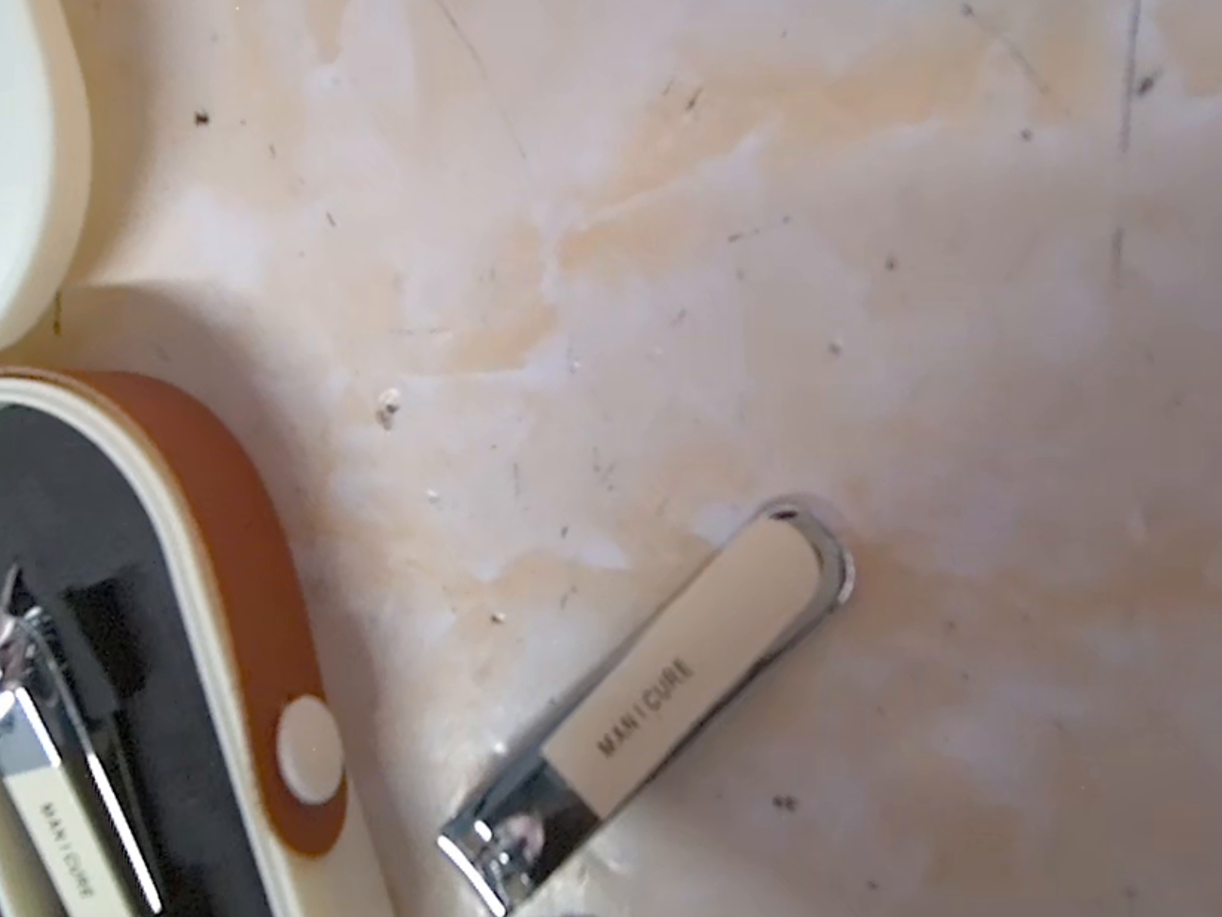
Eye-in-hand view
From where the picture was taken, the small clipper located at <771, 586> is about 11.6 cm away.
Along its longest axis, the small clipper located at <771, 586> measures 6.1 cm.
